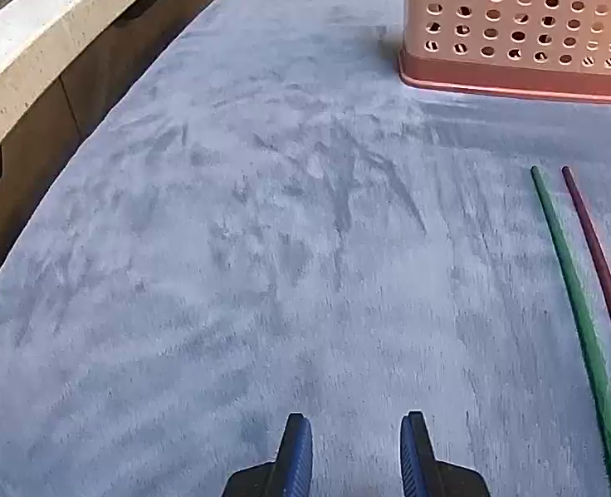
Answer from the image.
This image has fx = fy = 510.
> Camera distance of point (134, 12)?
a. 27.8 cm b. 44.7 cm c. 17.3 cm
b. 44.7 cm
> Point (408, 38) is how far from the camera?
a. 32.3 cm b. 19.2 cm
a. 32.3 cm
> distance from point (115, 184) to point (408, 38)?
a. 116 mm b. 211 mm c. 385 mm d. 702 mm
b. 211 mm
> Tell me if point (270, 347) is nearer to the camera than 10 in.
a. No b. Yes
b. Yes
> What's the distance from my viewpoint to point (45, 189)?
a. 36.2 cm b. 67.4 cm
a. 36.2 cm
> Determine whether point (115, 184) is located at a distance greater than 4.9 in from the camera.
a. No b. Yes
b. Yes
